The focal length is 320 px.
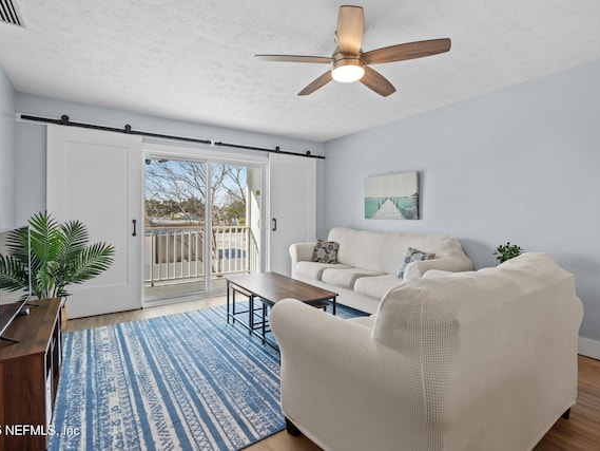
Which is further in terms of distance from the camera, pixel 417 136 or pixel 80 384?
pixel 417 136

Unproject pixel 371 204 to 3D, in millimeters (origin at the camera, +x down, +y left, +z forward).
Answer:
(-310, -1050, 4697)

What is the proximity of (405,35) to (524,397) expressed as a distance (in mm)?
2251

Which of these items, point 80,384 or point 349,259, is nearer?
point 80,384

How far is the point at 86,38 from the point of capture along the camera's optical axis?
2319 millimetres

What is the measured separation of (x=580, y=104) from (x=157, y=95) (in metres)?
3.98

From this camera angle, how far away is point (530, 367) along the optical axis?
138 centimetres

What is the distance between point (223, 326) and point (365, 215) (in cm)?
261

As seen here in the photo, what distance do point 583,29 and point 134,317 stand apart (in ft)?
15.6

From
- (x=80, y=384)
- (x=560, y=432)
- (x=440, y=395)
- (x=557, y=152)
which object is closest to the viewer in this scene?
(x=440, y=395)

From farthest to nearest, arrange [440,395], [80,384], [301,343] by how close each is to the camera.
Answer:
[80,384], [301,343], [440,395]

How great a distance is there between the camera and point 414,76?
294cm

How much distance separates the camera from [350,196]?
516 centimetres

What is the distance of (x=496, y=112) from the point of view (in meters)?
3.32

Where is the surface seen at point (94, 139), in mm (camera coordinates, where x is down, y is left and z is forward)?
(-985, 2369, 3701)

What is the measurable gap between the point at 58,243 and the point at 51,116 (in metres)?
1.61

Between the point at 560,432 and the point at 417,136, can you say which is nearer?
the point at 560,432

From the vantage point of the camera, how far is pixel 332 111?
395 centimetres

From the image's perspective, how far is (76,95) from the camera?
344cm

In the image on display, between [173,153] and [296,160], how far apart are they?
6.36 ft

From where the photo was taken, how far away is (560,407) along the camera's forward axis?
66.3 inches

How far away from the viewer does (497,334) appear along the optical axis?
46.1 inches

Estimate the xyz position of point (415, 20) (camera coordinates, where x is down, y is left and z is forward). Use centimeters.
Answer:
(-132, -75, 207)
